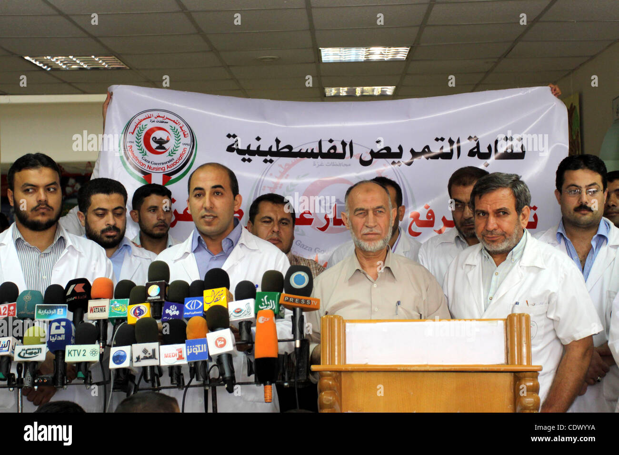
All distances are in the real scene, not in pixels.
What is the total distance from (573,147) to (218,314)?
20.7 feet

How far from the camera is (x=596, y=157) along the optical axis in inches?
130

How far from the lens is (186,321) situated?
2.45 meters

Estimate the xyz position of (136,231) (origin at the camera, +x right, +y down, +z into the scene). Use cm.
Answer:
(-115, 2, 391)

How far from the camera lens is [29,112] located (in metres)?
5.74

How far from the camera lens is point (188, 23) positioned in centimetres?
570

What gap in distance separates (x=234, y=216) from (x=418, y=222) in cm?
125

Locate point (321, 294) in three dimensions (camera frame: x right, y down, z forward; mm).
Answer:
(59, 338, 2984)

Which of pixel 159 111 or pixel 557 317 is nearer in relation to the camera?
pixel 557 317

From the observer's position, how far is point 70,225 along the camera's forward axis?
4.21 m

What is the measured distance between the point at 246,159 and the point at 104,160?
0.94 m

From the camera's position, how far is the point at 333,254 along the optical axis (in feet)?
13.0

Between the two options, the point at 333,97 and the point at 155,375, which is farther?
the point at 333,97

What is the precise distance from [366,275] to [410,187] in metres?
1.30

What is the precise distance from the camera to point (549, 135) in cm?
398

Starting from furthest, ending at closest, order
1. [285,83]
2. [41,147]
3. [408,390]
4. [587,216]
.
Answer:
[285,83], [41,147], [587,216], [408,390]

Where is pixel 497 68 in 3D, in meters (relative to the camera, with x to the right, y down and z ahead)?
(2.28, -1.93, 7.16)

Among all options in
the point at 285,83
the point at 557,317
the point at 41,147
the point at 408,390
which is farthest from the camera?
the point at 285,83

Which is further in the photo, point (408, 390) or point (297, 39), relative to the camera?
point (297, 39)

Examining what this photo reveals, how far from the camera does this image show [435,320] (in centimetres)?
205

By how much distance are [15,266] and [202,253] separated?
98 centimetres

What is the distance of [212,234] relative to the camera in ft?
11.1
